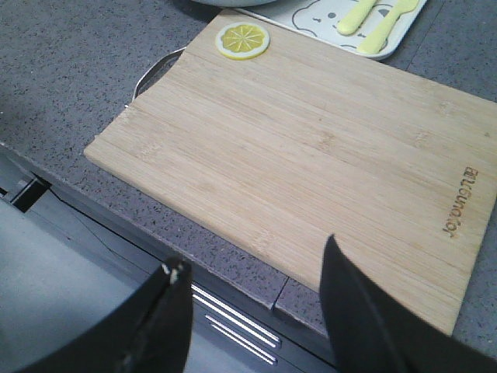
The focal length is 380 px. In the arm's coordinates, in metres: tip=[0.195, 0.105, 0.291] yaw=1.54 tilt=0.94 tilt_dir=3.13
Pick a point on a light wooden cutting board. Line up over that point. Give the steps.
Light wooden cutting board: at (311, 155)
Where the gripper would land: (264, 364)
Gap right in the picture ≈ 0.047 m
Gap up in the picture ≈ 0.165 m
Picture right, in the arm's axes = (cos(yaw), sin(yaw)) = (cos(1.54), sin(1.54)) = (0.031, 1.000)
Picture up, in the arm's axes = (-sin(yaw), cos(yaw)) = (-1.000, 0.031)
Move = gap right * picture right + gap up * picture up = 0.047 * (0.031, 1.000) + 0.165 * (-1.000, 0.031) = (-0.164, 0.052) m
Goal = tip + move = (0.195, 0.105) + (-0.164, 0.052) = (0.031, 0.157) m
Length of the move = sqrt((-0.164)^2 + 0.052^2) = 0.172 m
Already lined up (within 0.02 m)? 0.172 >= 0.02, so no
